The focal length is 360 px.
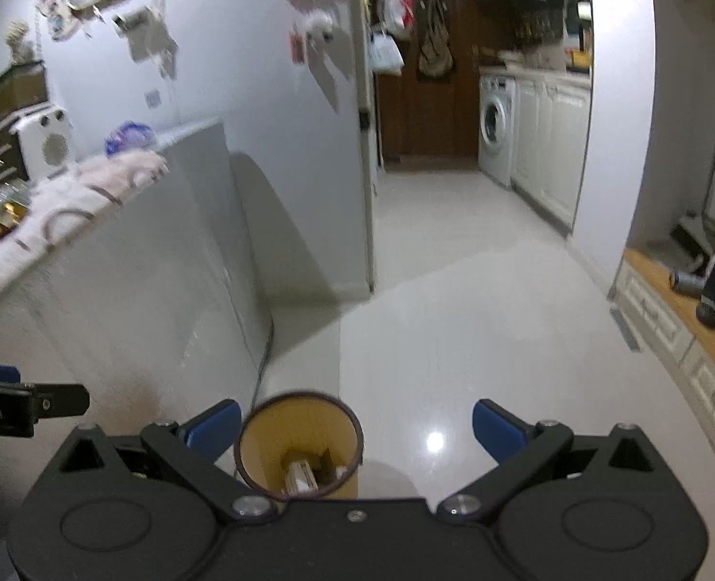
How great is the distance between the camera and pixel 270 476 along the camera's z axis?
2.355 ft

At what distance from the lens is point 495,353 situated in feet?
3.644

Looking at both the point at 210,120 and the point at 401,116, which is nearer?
the point at 210,120

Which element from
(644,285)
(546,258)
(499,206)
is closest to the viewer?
(644,285)

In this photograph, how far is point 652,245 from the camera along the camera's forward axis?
1.124m

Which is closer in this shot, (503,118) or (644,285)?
(644,285)

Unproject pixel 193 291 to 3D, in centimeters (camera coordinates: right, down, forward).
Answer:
(-34.9, -0.1, 71.0)

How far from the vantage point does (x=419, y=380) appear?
1.049 metres

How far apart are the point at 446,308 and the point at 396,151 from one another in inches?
85.62

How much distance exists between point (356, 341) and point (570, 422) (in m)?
0.741

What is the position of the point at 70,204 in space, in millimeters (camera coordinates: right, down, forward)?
(-376, -121, 351)

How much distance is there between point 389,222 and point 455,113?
1.590 m

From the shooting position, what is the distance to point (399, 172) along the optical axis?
2877 mm

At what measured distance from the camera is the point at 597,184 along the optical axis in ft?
4.320

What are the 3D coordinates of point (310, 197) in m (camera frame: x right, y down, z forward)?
(-0.159, -0.312, 1.174)

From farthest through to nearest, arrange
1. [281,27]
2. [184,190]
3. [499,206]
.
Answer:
[499,206]
[281,27]
[184,190]

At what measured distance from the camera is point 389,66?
2.163m

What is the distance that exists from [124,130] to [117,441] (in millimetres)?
830

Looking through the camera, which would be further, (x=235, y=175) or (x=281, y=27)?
(x=235, y=175)

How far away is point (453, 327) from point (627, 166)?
99.3 centimetres

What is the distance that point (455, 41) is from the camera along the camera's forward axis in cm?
246.3

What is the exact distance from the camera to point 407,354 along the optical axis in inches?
44.95

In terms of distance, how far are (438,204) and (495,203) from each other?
0.394m
